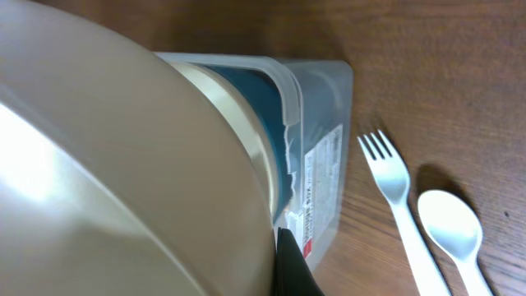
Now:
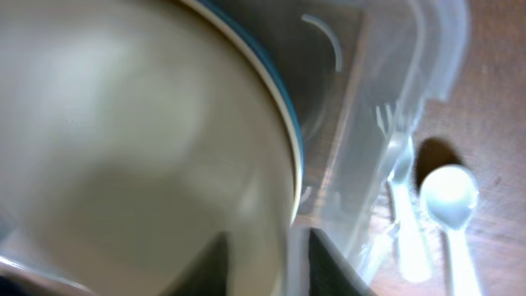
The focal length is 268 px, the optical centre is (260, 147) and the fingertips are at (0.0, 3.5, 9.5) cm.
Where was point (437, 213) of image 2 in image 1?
[443, 242]
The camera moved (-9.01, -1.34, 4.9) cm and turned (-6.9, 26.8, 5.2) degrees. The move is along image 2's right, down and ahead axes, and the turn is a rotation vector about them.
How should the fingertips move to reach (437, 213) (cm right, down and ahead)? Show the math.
Match in image 1: (443, 242)
Lens distortion: small
Corrected for the turn = (443, 242) rotated by (6.9, -26.8, -5.2) degrees = (298, 185)
Disparity in x = 298 − 437 = -139 px
Pixels from centre = 298 − 260 = 38 px
Depth = (focal length × move right − pixels from centre × move ahead) / disparity = (268 × (-9.01) − 38 × 4.9) / (-139) = (-2414.68 − 186.2) / (-139) = -2600.88 / (-139) = 18.7 cm
Right of the camera ≈ 12.5 cm
Down from the camera ≈ 4.7 cm
From the fingertips = (right, down, depth) − fingertips = (12.5, 4.7, 18.7) − (0.0, 3.5, 9.5) = (12.5, 1.2, 9.2) cm
Between the fingers? no
